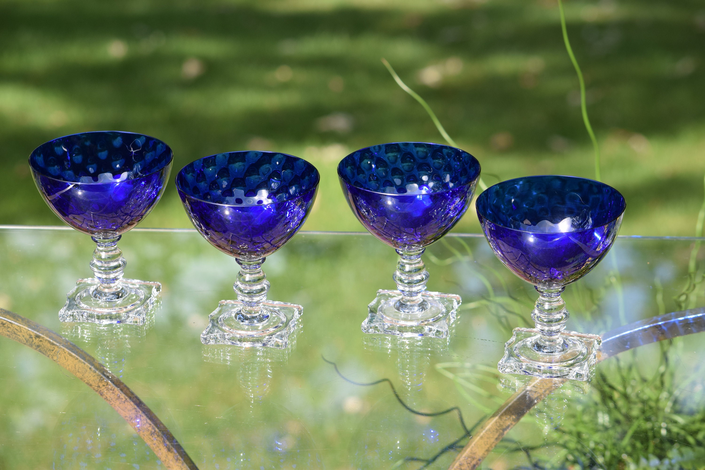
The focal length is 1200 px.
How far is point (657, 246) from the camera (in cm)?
88.5
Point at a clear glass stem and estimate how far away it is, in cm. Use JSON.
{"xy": [550, 320], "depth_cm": 72.0}
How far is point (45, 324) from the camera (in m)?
0.788
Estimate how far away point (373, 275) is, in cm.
85.3
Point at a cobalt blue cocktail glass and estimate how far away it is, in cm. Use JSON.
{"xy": [550, 260], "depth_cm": 68.3}
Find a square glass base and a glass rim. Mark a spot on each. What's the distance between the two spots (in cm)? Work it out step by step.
Square glass base: pixel (549, 360), depth ≈ 72.5 cm
Glass rim: pixel (551, 233), depth ≈ 70.9 cm
Difference in the image plane ≈ 7.7 cm
Depth difference = 72.5 - 70.9 = 1.6 cm
Total distance = √(difference in the image plane² + depth difference²) = √(7.7² + 1.6²) = 7.9 cm
